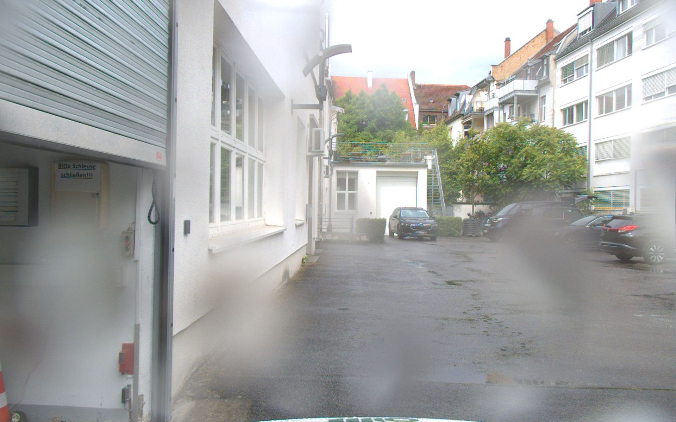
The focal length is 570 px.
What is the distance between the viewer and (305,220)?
43.4ft

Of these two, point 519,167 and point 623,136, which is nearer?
point 623,136

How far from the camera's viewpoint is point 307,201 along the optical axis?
44.0 ft

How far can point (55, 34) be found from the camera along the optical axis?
2363 mm

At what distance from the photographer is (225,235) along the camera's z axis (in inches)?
258

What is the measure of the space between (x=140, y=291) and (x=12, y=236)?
0.93m

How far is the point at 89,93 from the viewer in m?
2.68

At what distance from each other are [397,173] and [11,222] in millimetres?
30659

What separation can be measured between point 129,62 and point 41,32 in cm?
83

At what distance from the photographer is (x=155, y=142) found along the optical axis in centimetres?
360

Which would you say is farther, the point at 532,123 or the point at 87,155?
the point at 532,123

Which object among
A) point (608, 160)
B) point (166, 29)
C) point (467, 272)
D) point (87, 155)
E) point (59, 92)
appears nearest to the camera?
point (59, 92)

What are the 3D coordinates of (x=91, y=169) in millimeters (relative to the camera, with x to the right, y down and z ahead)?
(-1566, -226, 3522)

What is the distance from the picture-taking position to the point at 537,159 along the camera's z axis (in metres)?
37.9

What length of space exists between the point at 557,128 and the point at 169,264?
1761 inches

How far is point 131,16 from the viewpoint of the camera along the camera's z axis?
3.17 m

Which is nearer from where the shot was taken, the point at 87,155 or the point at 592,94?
the point at 87,155

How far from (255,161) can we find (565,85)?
3959 cm

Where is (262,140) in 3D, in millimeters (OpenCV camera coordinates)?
(-1389, -1084, 9680)

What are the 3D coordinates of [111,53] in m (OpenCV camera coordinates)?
(-1.18, -0.74, 2.88)

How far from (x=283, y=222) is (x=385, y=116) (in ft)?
183

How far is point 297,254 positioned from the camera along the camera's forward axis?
39.3 feet

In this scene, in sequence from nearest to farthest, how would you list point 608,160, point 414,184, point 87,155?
point 87,155 → point 414,184 → point 608,160
